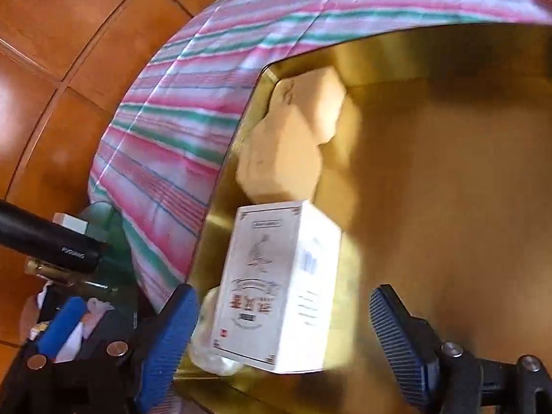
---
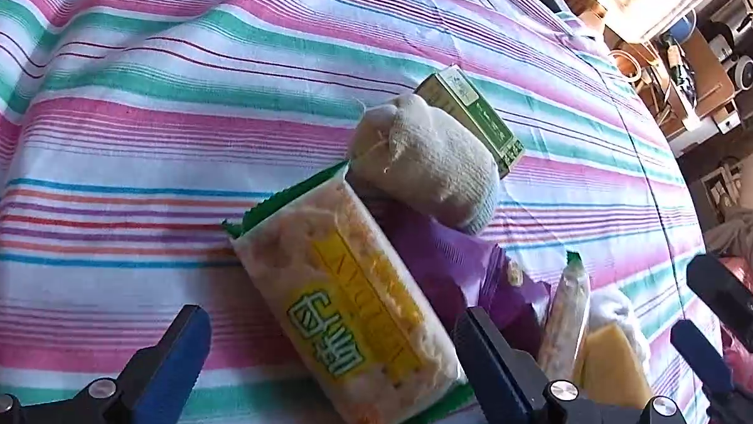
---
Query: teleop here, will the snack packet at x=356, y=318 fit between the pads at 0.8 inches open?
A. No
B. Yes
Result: A. No
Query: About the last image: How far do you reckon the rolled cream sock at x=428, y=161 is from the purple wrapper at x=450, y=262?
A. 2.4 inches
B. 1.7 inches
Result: B. 1.7 inches
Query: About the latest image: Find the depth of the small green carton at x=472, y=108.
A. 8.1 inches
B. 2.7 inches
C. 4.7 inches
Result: A. 8.1 inches
